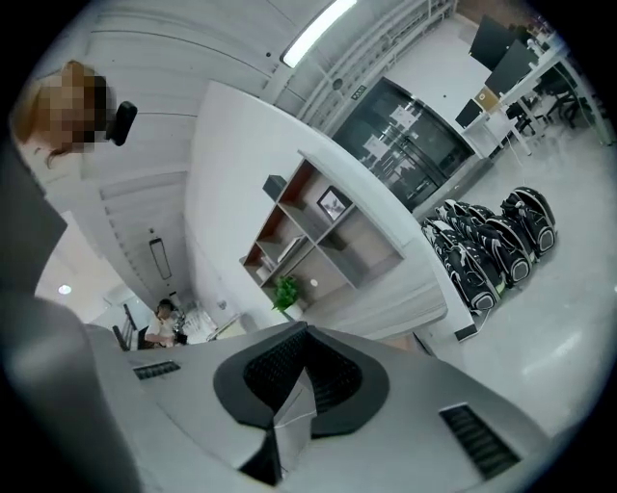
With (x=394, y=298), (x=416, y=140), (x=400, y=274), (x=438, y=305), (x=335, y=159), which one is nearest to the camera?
(x=438, y=305)

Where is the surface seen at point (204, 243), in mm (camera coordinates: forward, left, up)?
(1701, 1389, 42)

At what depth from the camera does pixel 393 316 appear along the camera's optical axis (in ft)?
0.947

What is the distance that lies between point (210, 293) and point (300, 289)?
2.301 m

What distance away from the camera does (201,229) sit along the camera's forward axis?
5.314 ft

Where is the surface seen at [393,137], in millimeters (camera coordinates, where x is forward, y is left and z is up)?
(2211, -1658, 2138)

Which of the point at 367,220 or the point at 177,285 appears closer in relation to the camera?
the point at 367,220

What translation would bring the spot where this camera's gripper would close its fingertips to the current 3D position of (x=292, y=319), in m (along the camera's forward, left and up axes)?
(0.870, 0.111, -0.472)

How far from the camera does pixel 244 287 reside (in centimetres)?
147.7

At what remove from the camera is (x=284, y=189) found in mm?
633

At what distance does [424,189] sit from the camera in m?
2.277

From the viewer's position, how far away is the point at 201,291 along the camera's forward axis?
2792mm

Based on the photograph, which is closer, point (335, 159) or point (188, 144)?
point (335, 159)

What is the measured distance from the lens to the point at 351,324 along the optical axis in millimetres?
400

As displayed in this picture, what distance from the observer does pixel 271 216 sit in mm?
752

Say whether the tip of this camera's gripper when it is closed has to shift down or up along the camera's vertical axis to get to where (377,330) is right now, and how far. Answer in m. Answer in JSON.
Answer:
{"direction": "down", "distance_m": 0.142}

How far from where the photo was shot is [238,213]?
1.090 meters

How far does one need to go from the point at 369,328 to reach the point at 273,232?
2.643ft

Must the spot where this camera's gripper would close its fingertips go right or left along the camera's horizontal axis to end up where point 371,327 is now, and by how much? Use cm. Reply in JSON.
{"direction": "right", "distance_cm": 16.1}

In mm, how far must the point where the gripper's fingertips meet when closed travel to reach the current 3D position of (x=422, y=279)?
354

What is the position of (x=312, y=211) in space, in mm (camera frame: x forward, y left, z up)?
(752, -20, 184)

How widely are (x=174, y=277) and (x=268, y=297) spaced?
3410 millimetres

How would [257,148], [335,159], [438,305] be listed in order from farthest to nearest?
[257,148], [335,159], [438,305]

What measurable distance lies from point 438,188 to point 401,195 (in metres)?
0.749

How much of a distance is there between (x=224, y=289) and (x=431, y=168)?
13.456 feet

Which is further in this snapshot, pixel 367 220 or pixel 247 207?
pixel 247 207

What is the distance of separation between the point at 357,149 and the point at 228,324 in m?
3.643
